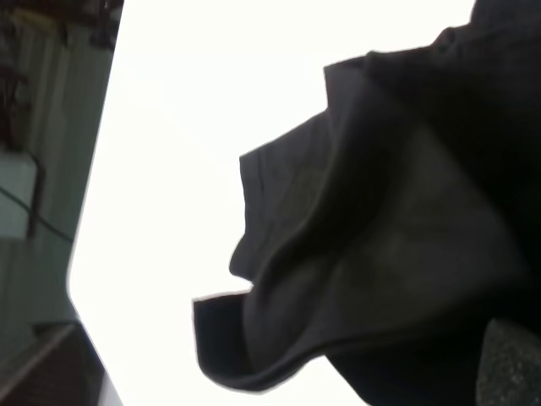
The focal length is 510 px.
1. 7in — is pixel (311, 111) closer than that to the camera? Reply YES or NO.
NO
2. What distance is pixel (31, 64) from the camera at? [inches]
107.0
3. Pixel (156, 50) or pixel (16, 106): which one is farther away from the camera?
pixel (16, 106)
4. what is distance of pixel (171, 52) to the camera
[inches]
18.2
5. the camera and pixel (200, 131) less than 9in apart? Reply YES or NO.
NO
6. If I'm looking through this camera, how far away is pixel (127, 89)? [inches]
21.2
